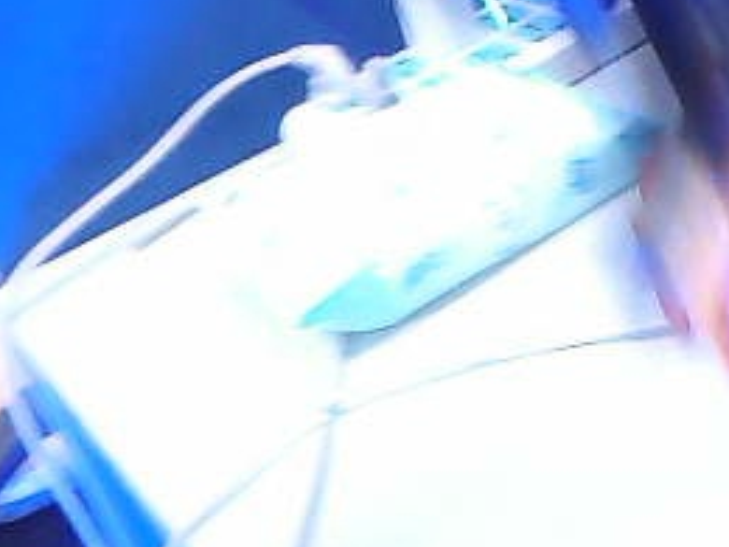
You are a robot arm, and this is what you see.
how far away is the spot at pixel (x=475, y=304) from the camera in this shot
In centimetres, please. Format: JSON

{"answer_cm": 65.9}

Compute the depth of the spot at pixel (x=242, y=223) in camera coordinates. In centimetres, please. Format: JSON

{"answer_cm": 69.1}

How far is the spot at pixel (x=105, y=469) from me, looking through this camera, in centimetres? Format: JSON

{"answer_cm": 67.0}

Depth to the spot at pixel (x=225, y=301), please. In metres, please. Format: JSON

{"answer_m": 0.728}

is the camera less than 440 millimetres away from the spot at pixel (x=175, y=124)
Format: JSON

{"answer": false}

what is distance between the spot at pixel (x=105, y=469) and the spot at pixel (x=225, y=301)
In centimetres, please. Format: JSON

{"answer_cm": 11.1}

